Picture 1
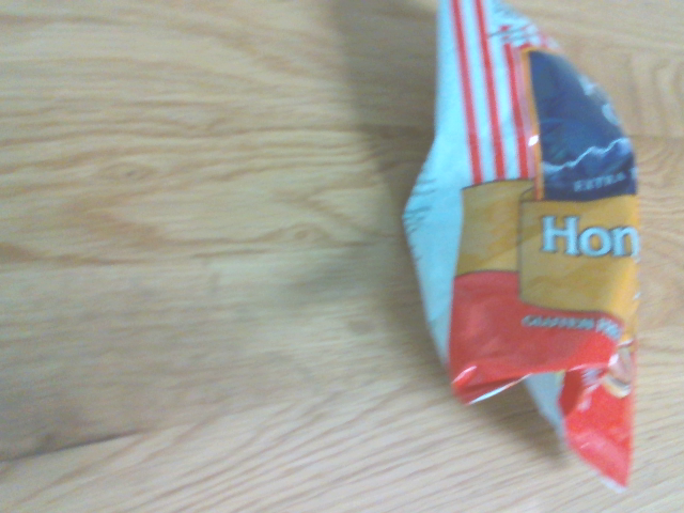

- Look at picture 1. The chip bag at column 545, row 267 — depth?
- ~20.9 cm.
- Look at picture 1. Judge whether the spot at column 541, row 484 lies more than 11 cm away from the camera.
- Yes.
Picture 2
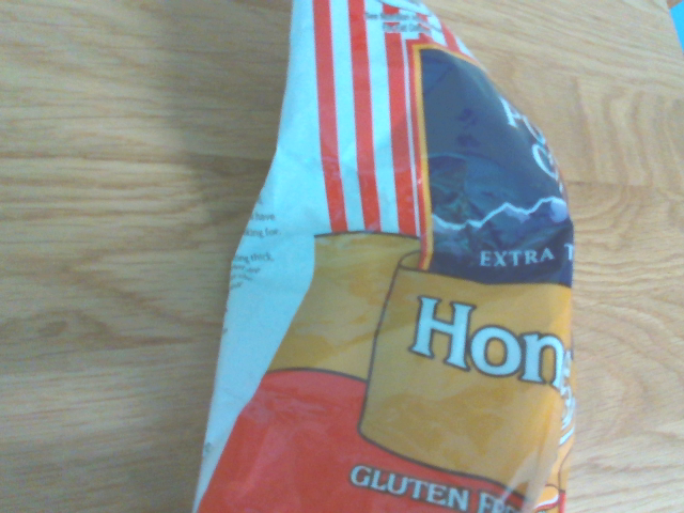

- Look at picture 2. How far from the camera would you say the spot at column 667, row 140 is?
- ~29.7 cm.
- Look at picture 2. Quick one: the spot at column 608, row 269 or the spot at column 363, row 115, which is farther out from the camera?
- The spot at column 608, row 269.
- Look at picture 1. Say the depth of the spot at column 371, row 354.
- ~22.8 cm.
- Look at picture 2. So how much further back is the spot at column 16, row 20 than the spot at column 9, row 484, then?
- ~2.4 cm.
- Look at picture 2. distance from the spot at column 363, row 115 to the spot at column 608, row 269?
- ~14.9 cm.
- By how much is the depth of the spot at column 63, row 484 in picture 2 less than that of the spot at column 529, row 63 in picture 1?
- 9.2 cm.
